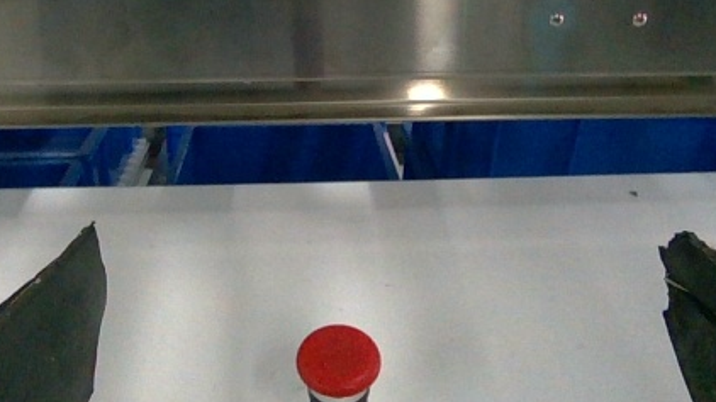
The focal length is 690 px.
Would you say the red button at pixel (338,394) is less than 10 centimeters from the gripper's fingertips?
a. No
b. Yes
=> a
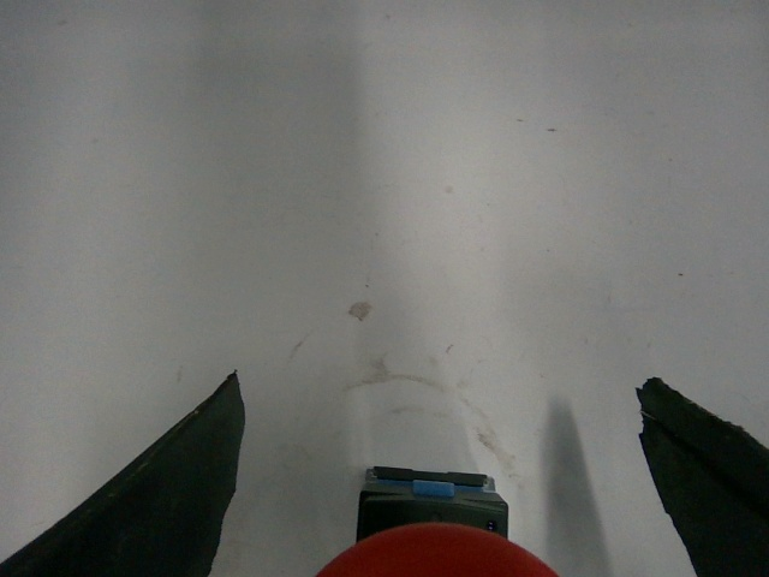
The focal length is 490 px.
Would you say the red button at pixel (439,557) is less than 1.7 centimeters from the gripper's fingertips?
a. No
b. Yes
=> a
